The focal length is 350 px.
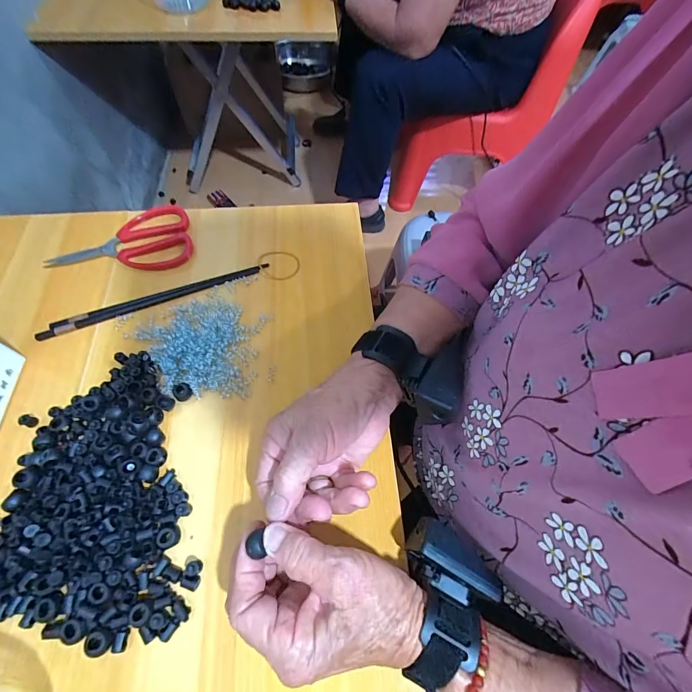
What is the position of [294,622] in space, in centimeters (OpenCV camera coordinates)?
(-3.1, 16.6, 21.1)

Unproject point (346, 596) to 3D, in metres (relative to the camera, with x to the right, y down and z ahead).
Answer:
(0.000, 0.149, 0.210)

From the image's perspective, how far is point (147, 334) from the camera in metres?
0.372

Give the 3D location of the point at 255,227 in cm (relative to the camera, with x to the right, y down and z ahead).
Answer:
(-11.4, -14.9, 44.7)

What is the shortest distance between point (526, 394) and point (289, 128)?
142.9 centimetres

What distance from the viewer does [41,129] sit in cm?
69.9

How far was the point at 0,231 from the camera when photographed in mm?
431

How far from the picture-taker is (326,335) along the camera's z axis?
0.385 metres

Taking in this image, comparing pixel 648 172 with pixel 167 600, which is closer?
pixel 648 172

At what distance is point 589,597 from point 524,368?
13.5 centimetres

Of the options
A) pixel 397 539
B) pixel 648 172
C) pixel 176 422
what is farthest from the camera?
pixel 176 422

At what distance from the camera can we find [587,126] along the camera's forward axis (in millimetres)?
205

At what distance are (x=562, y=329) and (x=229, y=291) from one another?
0.330 meters

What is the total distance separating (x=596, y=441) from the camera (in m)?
0.200

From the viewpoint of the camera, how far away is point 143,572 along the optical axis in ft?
0.895

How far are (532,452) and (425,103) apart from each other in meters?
0.887

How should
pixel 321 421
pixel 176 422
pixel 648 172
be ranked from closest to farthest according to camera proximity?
1. pixel 648 172
2. pixel 321 421
3. pixel 176 422

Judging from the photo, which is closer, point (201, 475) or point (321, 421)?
point (321, 421)

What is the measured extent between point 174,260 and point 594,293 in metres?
0.419

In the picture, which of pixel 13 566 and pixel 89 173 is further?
pixel 89 173

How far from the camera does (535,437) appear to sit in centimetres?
23.8

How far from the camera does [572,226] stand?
224 millimetres
